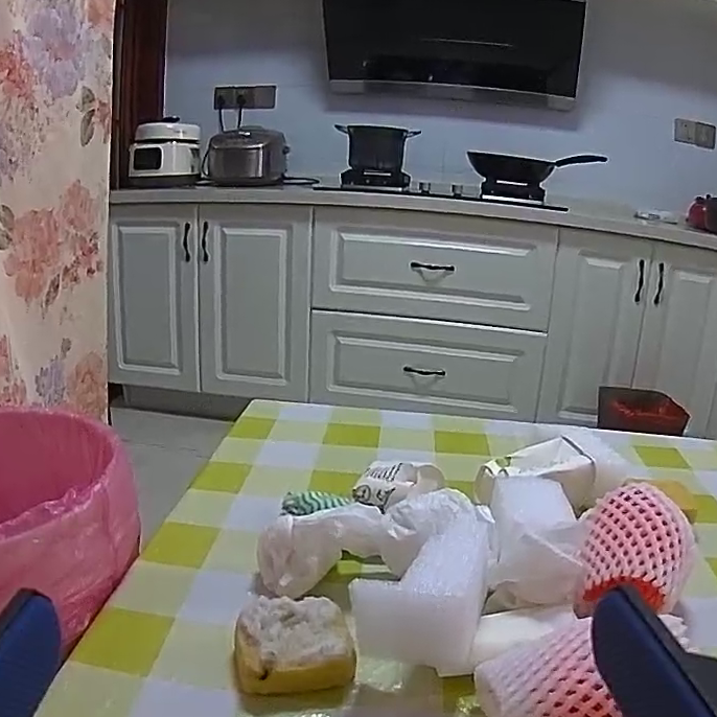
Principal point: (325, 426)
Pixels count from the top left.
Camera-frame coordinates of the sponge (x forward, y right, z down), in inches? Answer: 13.8, -0.7, 5.2
